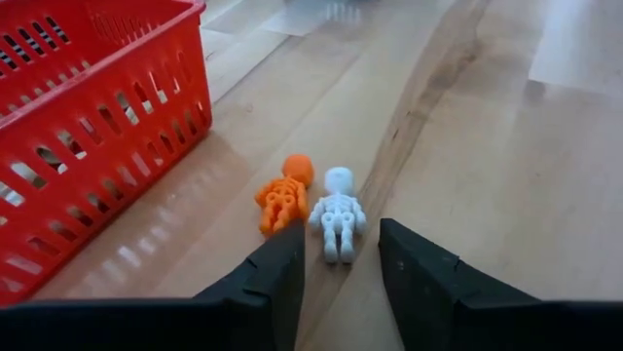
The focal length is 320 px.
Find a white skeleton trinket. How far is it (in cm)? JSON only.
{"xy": [338, 210], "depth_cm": 10.9}
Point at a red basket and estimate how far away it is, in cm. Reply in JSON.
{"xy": [88, 126], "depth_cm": 10.6}
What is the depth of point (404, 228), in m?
0.098
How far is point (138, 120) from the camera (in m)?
0.119
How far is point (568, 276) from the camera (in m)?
0.096
